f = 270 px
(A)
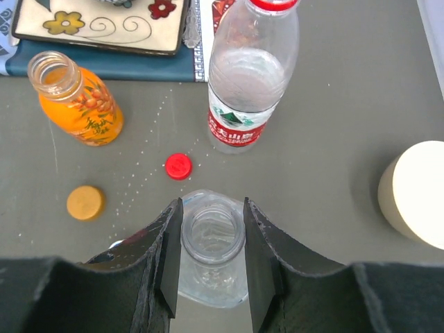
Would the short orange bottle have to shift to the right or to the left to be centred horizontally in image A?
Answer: right
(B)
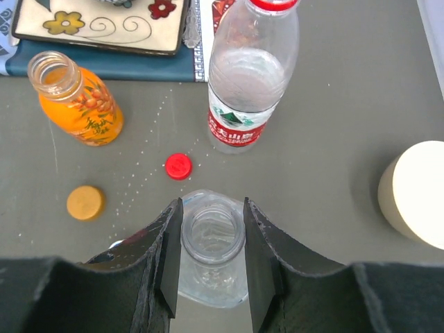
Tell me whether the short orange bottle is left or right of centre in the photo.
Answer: left
